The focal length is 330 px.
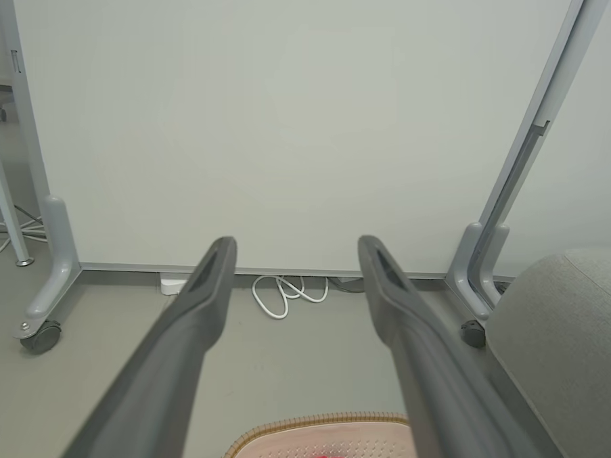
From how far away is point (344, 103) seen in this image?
2.029 feet

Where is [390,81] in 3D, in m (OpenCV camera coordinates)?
(0.159, -0.277, 0.607)

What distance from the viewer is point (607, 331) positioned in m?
0.418

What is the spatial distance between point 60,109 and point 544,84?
0.923m

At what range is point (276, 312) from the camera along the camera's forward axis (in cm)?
78.4

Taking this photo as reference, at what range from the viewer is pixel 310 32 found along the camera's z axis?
0.551m

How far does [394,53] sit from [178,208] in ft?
1.704

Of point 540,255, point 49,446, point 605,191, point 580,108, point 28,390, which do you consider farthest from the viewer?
point 540,255

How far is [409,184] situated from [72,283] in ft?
2.533

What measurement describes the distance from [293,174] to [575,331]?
1.753 feet

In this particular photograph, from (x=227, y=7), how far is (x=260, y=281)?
23.99 inches

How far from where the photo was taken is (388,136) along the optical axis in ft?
2.175

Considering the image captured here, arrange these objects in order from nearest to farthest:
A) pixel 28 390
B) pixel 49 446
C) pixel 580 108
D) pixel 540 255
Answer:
pixel 49 446
pixel 28 390
pixel 580 108
pixel 540 255

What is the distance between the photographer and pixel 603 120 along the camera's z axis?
689 millimetres

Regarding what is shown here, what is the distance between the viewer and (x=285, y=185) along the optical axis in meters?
0.692

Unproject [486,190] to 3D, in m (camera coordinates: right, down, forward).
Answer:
(0.422, -0.090, 0.757)

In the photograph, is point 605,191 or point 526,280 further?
point 605,191

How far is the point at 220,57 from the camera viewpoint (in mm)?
555

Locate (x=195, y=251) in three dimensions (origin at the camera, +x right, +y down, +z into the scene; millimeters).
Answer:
(-248, 50, 749)

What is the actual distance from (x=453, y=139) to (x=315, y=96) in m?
0.308

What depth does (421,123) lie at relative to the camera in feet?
2.156
